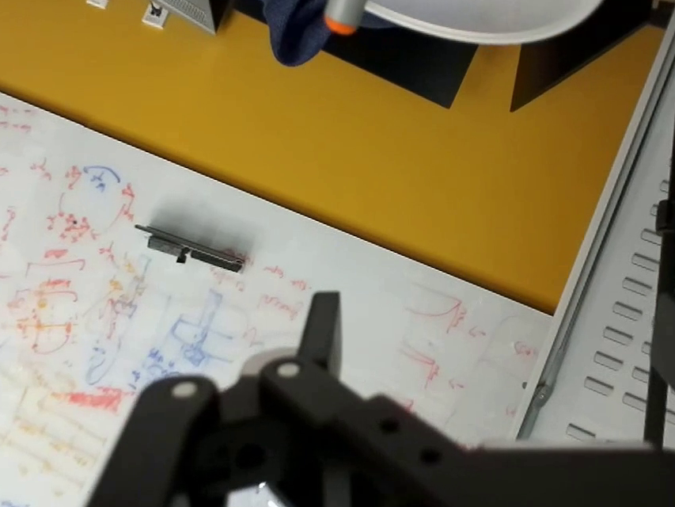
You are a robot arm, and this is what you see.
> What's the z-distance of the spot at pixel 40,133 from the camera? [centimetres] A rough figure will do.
About 193 cm
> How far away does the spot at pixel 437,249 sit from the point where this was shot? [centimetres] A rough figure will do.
About 153 cm
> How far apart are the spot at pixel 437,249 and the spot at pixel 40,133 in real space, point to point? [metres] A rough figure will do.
About 1.33 m
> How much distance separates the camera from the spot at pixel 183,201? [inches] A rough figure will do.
About 70 in
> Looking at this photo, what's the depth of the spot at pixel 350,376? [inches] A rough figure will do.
About 60 in
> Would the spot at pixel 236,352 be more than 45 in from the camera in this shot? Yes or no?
Yes
